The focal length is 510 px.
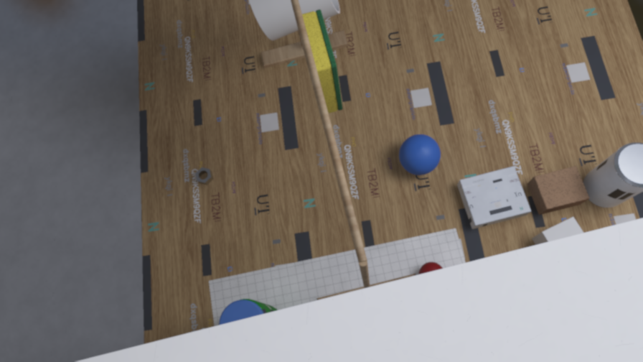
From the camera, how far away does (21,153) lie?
190.8cm

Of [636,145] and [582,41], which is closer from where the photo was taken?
[636,145]

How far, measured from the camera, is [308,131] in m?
0.90

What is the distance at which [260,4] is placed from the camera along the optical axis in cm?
66.3

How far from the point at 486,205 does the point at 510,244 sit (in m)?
0.07

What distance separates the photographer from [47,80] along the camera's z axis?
1991 millimetres

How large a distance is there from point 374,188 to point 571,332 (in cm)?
65.8

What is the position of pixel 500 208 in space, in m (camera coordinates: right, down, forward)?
(0.280, 0.043, 0.799)

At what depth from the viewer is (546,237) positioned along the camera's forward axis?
29.74 inches

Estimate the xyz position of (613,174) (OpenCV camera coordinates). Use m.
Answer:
(0.411, -0.009, 0.718)

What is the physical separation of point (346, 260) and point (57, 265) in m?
1.35

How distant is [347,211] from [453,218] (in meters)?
0.42

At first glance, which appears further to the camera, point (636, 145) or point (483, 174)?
point (483, 174)

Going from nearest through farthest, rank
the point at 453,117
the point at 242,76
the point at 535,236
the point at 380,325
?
1. the point at 380,325
2. the point at 535,236
3. the point at 453,117
4. the point at 242,76

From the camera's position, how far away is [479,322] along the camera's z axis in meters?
0.21

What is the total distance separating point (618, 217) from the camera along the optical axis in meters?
0.81

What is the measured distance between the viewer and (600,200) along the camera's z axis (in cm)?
79.0
